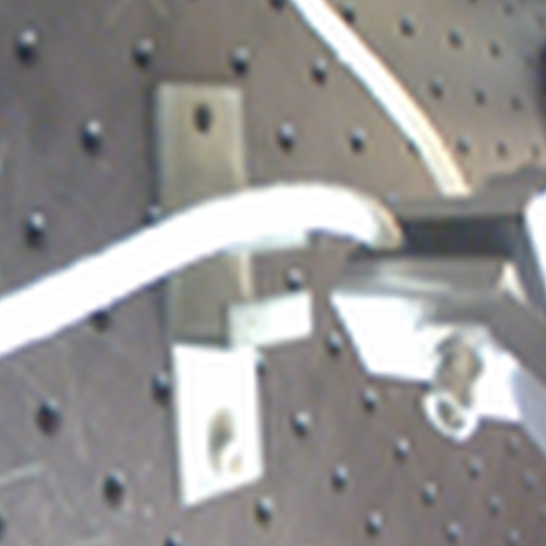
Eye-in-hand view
Input: I need to know which is nearer the camera, point (314, 321) or the fixture located at (224, 307). Tell me briefly.
Output: The nearer one is the fixture located at (224, 307).
Input: How far away from the viewer does point (65, 535) sit? Tell me briefly.
Output: Estimated at 176 mm.
Input: Need to know the nearer one: point (107, 65) or point (314, 273). Tell me briefly.
Output: Point (107, 65) is the nearer one.
Input: what is distance between point (72, 514) and the fixture located at (224, 307)
Tell me briefly.
Output: Roughly 56 mm.
